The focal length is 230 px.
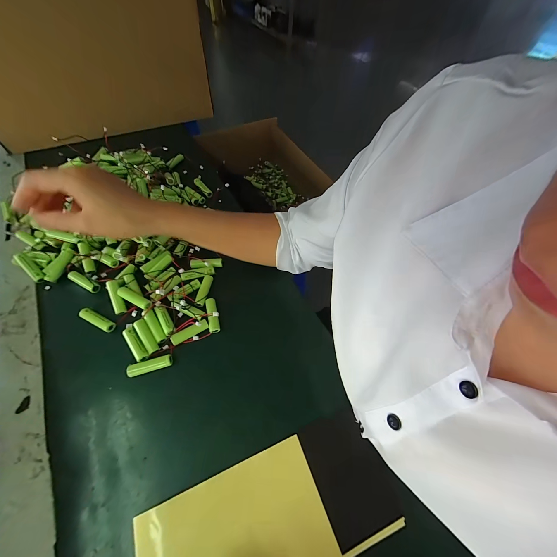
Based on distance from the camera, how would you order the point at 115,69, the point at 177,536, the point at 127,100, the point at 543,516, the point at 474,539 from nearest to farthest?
the point at 543,516 → the point at 474,539 → the point at 177,536 → the point at 115,69 → the point at 127,100

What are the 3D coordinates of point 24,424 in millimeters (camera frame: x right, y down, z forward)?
(-285, 163, 263)

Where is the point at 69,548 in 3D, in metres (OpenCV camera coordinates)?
(-0.191, 0.246, 0.214)

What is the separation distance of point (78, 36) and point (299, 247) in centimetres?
82.9

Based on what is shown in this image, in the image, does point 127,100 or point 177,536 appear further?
point 127,100

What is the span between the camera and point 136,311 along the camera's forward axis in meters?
0.326

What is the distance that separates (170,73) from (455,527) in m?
0.981

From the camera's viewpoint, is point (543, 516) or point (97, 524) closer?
point (543, 516)

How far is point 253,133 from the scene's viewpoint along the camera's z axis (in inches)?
27.08

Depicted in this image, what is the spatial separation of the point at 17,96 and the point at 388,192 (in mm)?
1198

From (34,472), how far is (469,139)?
1.574ft

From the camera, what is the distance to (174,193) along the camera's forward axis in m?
0.440

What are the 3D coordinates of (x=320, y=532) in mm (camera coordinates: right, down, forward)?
(41, 249, 230)

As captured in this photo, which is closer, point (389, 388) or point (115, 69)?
point (389, 388)

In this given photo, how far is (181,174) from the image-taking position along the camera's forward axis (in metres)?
0.493

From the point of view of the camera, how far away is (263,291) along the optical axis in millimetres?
408

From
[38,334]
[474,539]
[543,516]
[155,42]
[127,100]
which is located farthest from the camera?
[127,100]

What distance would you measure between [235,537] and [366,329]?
23.4cm

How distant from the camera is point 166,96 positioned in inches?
28.75

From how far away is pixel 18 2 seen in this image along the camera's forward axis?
0.554 m

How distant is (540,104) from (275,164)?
0.759 metres

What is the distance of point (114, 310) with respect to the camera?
0.327 metres

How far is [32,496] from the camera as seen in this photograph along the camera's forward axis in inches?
9.17
